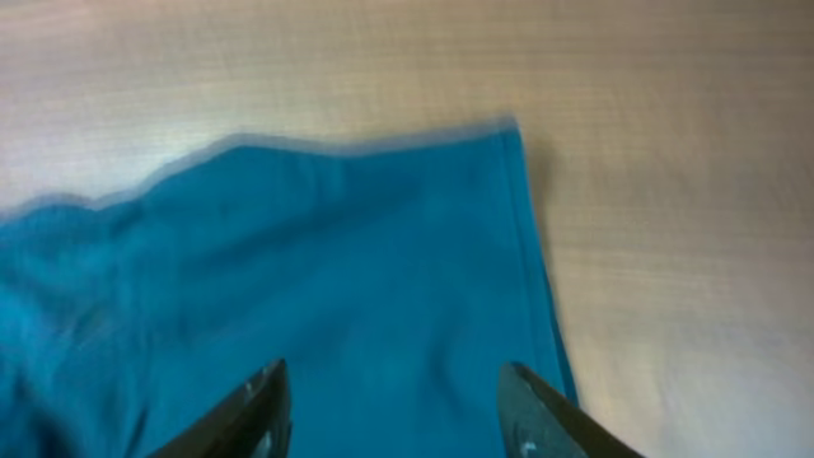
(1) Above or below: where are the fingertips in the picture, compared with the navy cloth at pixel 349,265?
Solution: In the picture, the fingertips are below the navy cloth at pixel 349,265.
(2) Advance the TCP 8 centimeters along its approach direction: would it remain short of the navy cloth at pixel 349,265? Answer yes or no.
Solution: yes
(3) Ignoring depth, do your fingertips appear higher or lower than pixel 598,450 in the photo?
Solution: The fingertips are higher in the photo.
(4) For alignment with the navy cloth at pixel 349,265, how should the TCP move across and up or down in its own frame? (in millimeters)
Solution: You'd move 35 millimeters left and 57 millimeters down.
